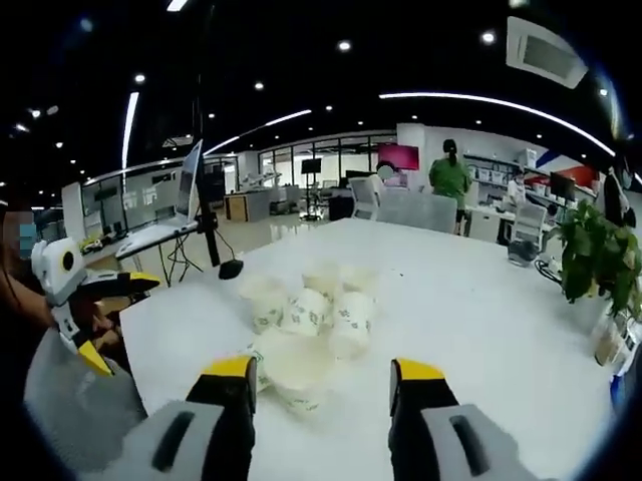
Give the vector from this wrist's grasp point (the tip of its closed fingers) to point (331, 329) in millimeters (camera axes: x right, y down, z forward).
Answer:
(3, 48, 171)

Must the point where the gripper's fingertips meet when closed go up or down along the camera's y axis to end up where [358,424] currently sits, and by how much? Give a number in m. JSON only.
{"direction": "down", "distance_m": 0.136}

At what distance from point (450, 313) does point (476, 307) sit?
0.084m

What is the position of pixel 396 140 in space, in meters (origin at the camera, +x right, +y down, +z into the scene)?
(2.002, -3.147, 4.762)

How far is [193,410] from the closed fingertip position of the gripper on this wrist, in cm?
9.7

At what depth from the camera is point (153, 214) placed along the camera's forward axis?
14.404 ft

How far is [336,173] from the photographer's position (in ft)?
18.280

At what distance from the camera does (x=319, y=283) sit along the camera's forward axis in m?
0.370

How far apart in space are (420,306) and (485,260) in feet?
1.532

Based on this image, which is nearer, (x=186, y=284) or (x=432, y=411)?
(x=432, y=411)

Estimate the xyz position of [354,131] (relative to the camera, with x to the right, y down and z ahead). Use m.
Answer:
(0.923, -3.560, 5.120)

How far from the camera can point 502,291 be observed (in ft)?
1.371

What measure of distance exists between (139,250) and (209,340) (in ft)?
1.144

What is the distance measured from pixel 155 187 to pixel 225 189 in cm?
216.2

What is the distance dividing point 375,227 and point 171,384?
1.035 metres

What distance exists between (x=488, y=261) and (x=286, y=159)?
5.847 m

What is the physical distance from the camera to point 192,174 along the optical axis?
19.72 inches

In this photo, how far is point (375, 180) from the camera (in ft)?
7.171

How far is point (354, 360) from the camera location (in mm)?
286

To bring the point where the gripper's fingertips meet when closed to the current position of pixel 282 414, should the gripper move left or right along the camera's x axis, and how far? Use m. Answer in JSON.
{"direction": "left", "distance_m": 0.058}

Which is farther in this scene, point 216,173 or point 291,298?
point 216,173

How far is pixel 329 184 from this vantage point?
5.418 meters

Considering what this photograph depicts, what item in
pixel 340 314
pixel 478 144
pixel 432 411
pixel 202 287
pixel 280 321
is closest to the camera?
pixel 432 411

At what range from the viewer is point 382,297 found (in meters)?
0.450

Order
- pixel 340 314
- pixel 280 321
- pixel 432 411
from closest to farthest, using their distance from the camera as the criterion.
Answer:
pixel 432 411 → pixel 340 314 → pixel 280 321

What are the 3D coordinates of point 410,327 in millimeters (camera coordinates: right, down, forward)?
(162, 125, 348)

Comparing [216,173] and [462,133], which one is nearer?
[462,133]
